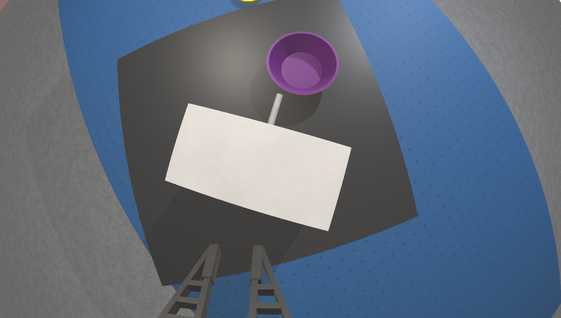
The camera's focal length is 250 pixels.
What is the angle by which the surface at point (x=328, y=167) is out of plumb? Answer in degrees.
90 degrees

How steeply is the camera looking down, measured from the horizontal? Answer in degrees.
85 degrees

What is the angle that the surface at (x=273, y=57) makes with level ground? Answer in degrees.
62 degrees

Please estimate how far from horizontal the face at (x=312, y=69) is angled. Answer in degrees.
0 degrees

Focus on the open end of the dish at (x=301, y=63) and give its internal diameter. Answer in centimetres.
10 cm

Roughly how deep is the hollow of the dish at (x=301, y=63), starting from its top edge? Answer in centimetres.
3 cm

